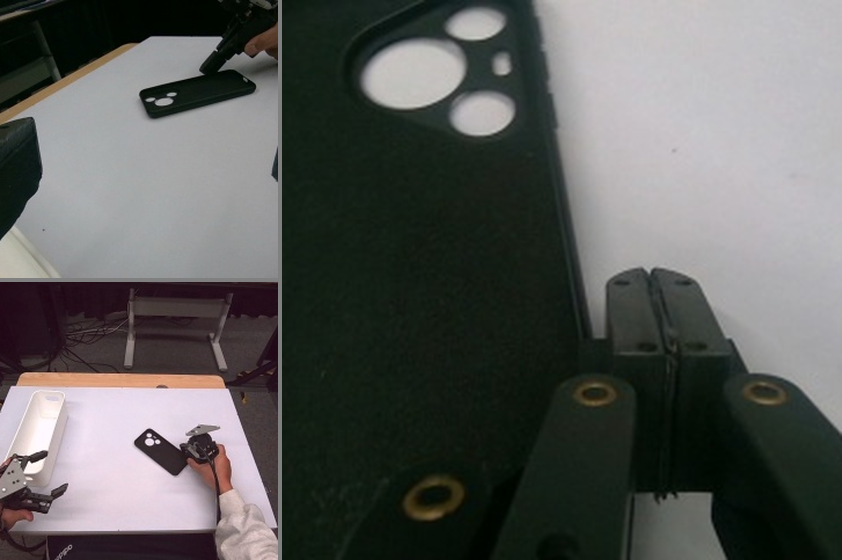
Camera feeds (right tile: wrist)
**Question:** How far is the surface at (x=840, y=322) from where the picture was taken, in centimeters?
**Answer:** 11.2 cm

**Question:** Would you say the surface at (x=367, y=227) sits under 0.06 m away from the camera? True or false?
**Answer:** False

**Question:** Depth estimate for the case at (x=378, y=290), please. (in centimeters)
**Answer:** 10.2 cm

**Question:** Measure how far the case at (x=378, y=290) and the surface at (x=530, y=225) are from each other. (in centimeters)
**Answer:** 3.3 cm

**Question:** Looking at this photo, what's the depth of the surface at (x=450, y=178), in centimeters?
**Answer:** 11.6 cm

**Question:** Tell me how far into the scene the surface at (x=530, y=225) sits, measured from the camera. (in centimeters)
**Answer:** 10.8 cm

